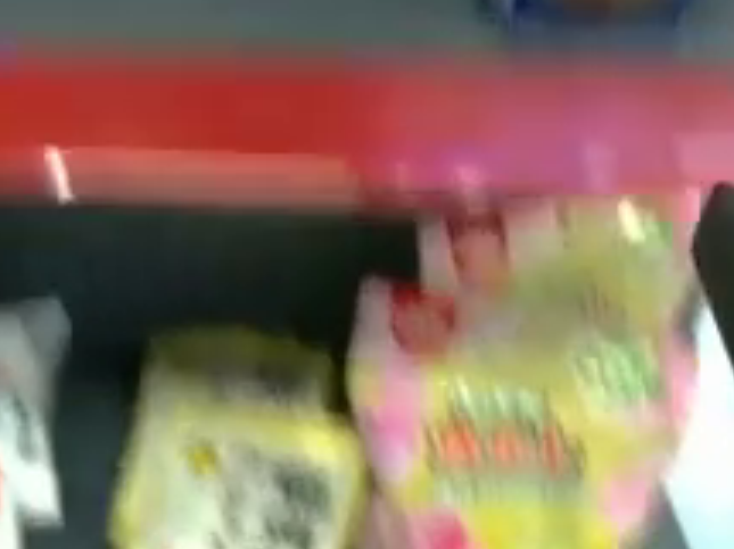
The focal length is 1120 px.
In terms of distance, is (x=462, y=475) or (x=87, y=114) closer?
(x=87, y=114)

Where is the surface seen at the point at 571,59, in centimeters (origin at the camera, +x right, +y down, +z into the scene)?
(6.1, -6.5, 35.6)

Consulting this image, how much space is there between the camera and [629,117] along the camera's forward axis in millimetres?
360

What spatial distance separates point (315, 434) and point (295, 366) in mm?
68

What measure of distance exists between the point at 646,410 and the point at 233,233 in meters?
0.31

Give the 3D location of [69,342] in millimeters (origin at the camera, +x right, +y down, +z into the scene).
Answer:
(-222, 52, 818)

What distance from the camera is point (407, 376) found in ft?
2.01

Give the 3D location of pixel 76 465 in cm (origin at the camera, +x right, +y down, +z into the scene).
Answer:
(-19.5, 13.0, 73.5)

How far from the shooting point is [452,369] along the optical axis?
61.0cm

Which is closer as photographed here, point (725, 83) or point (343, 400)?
point (725, 83)

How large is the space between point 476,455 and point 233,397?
207 mm

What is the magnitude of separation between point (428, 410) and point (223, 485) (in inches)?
6.56

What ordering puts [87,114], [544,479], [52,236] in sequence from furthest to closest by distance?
[52,236]
[544,479]
[87,114]

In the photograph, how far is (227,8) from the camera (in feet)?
1.20

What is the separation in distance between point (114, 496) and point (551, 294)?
0.31 metres

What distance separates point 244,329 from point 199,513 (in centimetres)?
17.4

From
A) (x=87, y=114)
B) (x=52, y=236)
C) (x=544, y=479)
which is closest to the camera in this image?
(x=87, y=114)

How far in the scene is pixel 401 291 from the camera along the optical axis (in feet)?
2.03

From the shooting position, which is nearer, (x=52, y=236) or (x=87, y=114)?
(x=87, y=114)

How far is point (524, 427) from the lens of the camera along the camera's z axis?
613 millimetres

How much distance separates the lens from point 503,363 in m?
0.61

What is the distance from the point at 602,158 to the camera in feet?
1.19

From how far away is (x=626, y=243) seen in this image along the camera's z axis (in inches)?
26.44
